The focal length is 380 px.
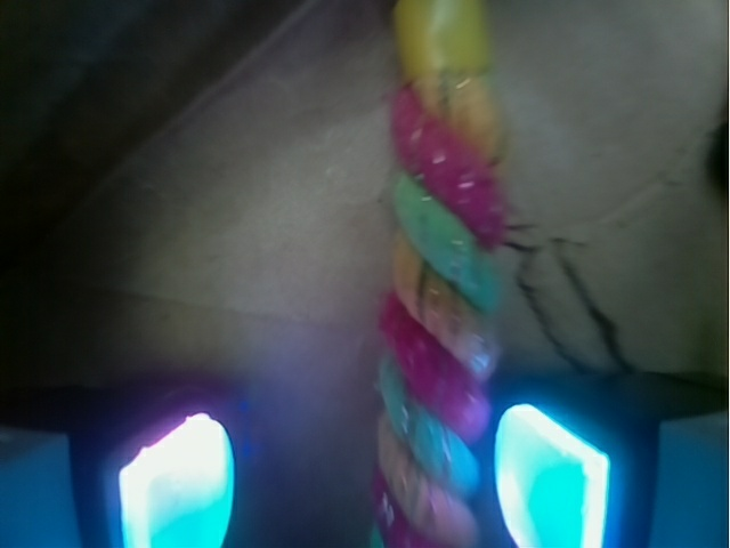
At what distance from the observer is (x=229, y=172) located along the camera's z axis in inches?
3.20

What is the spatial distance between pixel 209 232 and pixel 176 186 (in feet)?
0.042

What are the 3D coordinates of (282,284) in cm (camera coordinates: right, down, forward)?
(-1.4, 0.1, 8.3)

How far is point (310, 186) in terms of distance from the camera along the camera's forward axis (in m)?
0.081

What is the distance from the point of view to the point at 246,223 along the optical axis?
0.082 meters

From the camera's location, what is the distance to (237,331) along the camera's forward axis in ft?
0.274

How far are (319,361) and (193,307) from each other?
3.1cm

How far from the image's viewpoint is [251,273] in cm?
8.3

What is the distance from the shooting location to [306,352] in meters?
0.084

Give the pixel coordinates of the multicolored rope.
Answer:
[440,331]

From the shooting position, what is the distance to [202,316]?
0.084 meters

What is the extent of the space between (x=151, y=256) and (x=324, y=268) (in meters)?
0.040

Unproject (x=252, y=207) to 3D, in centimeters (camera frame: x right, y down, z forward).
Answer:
(-2.1, -1.6, 8.2)

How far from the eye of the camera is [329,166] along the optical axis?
0.265ft
